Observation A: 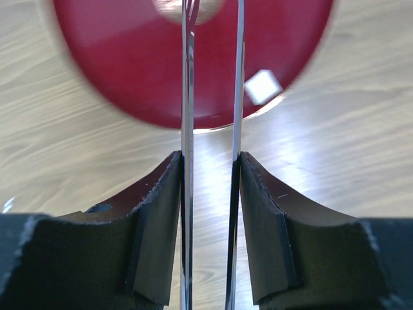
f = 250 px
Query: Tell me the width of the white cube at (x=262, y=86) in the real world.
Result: 3.6 cm.
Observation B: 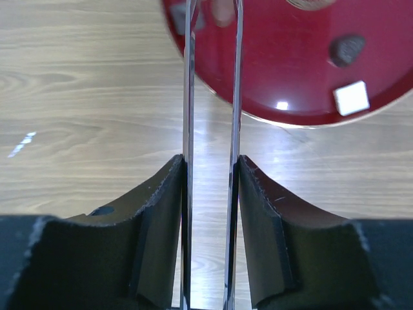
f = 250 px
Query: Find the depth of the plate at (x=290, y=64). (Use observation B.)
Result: 26.4 cm.
